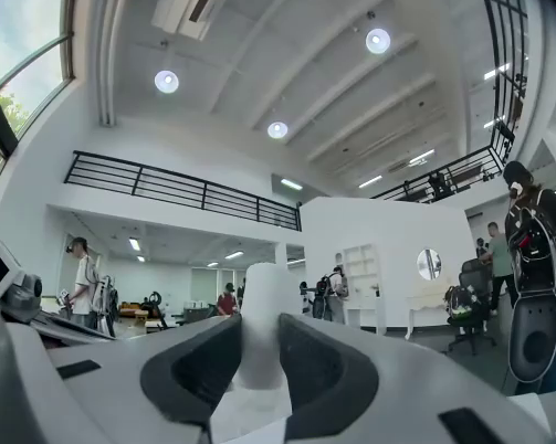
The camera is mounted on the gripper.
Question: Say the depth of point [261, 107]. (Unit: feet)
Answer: 13.3

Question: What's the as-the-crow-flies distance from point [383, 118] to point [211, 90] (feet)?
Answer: 16.3

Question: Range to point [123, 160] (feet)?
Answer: 7.9

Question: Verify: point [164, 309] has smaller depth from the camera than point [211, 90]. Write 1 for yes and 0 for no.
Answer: 0

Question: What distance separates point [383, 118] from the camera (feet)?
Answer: 14.5

